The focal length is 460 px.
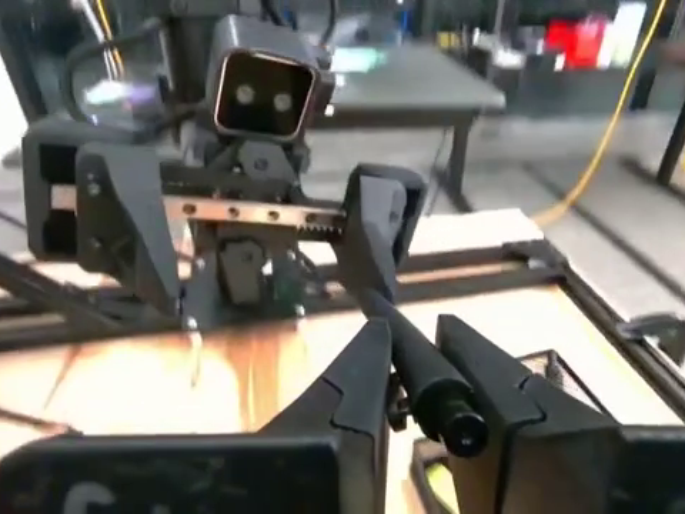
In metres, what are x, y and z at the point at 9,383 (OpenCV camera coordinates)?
(-0.299, 0.114, 0.432)

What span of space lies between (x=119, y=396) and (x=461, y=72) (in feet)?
2.717

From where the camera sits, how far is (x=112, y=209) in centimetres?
18.2

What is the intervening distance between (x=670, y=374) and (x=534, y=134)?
10.724 feet

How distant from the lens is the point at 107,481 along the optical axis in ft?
0.115

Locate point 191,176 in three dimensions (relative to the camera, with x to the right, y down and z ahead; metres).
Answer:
(-0.065, -0.035, 0.205)

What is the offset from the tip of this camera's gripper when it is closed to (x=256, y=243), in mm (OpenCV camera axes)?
(-64, -26, 146)

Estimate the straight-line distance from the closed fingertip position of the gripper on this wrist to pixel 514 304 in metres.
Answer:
0.454

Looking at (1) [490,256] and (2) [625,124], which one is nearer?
(1) [490,256]

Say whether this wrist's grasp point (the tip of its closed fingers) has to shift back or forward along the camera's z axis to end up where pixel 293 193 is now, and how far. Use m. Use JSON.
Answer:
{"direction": "forward", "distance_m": 0.127}

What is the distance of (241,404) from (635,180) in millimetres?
2990

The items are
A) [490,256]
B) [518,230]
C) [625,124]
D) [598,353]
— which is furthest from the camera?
[625,124]

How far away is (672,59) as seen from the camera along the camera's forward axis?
2.313m

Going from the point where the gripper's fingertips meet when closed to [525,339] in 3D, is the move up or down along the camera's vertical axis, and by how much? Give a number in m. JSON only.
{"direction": "down", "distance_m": 0.068}

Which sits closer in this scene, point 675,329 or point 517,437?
point 517,437

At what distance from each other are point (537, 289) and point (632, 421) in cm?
19.4

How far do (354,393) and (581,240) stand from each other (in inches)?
93.30

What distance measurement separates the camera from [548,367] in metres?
0.438

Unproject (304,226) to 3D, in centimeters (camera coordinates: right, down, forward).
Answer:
(-1.9, -1.6, 24.4)

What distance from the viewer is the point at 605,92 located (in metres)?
3.449

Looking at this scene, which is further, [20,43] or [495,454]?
[20,43]

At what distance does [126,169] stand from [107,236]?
29 mm

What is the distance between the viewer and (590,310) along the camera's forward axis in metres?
0.495

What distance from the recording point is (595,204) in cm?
242.2

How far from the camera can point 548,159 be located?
9.642 ft

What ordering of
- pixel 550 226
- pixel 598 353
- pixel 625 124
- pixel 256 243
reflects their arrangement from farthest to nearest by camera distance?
pixel 625 124 > pixel 550 226 > pixel 598 353 > pixel 256 243

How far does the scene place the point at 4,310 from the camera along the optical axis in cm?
48.4
